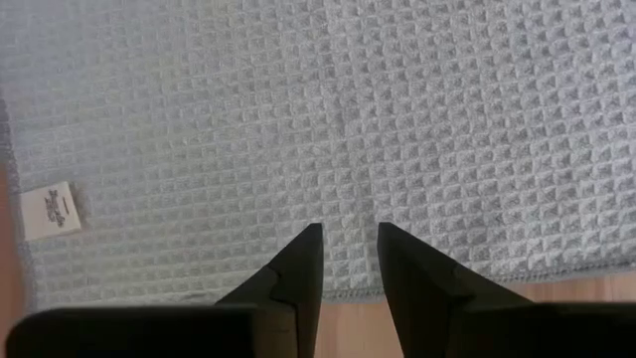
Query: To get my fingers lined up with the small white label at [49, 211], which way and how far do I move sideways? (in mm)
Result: 149 mm left
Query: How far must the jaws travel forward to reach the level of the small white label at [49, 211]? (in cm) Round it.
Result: about 5 cm
